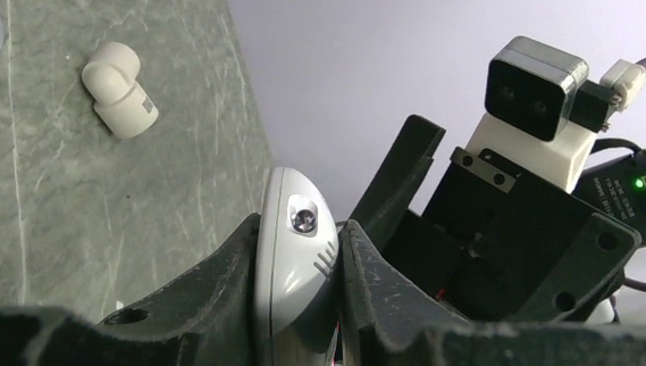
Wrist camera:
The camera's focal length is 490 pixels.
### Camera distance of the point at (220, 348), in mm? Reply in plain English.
Looks like 76 mm.

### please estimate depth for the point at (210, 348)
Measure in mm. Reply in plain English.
I'd estimate 70 mm.

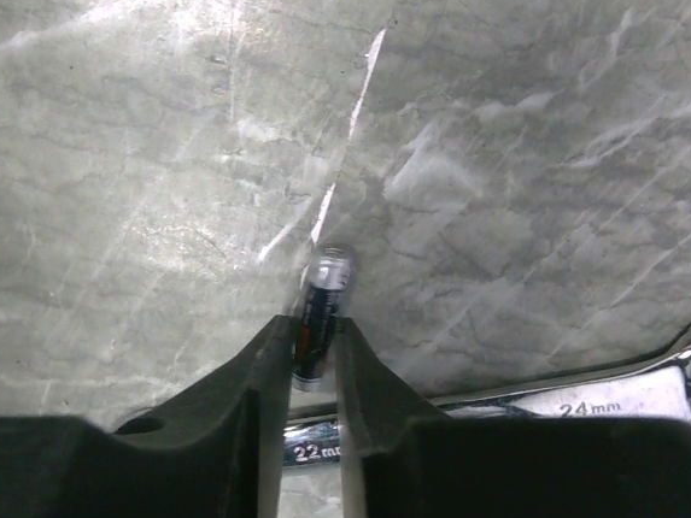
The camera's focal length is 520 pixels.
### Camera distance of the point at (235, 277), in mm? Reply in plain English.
Looks like 148 mm.

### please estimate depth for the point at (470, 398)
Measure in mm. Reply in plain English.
I'd estimate 159 mm.

